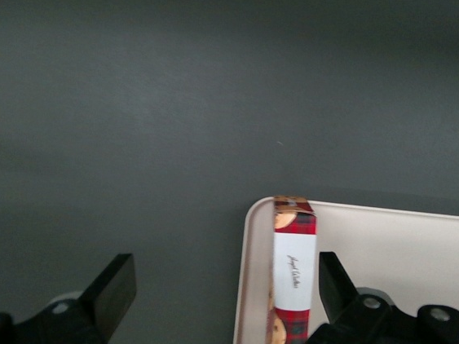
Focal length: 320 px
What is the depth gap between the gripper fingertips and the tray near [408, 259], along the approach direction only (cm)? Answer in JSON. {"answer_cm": 19.0}
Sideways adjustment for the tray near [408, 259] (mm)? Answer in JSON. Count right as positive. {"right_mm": 203}
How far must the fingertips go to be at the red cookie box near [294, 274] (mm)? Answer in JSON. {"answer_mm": 152}
